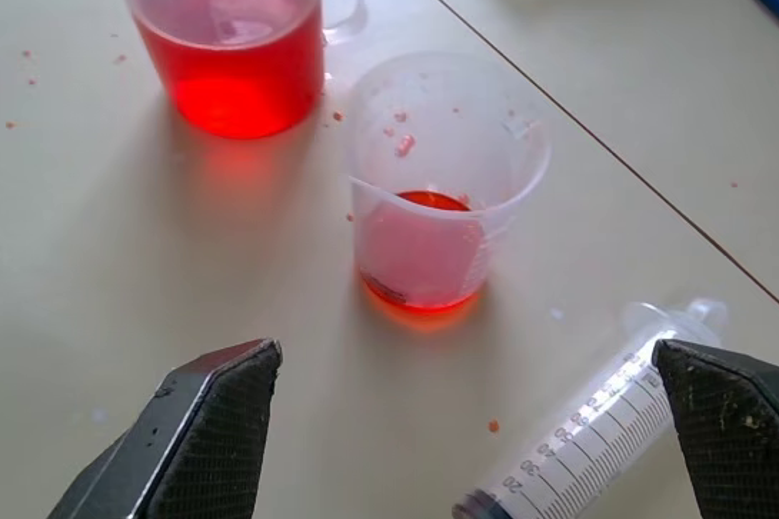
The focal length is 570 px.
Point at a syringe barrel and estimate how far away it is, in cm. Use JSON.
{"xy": [532, 502], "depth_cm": 21.5}
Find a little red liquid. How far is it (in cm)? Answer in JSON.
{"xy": [272, 59], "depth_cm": 26.6}
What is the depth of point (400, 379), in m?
0.263
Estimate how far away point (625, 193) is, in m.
0.322
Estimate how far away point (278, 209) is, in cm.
29.5
